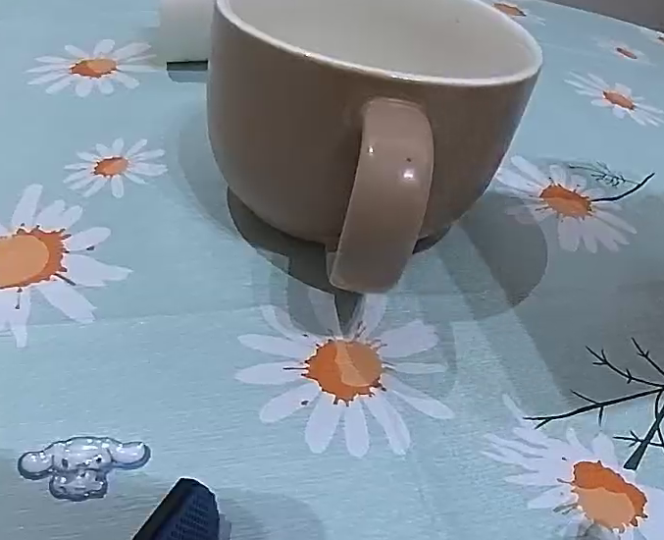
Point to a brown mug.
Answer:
(359, 139)

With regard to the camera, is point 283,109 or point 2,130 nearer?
point 283,109

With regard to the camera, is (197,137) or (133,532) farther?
(197,137)

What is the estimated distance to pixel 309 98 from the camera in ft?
0.457

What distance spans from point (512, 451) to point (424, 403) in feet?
0.084

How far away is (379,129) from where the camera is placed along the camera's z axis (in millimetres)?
126

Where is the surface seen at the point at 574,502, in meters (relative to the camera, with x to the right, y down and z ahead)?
(0.058, 0.057, 0.132)

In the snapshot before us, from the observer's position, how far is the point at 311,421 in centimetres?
14.2

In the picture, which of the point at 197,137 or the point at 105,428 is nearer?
the point at 105,428

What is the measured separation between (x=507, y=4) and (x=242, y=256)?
395 millimetres

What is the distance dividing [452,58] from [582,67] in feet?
0.736

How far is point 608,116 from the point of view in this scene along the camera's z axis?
12.40 inches

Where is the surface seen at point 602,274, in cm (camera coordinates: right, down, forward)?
(9.7, 0.1, 20.2)

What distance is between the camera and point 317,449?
0.449ft

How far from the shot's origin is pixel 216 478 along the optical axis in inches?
5.04

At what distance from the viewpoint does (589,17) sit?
50.1cm

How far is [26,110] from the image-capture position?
0.231 m

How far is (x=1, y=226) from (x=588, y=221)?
0.713ft
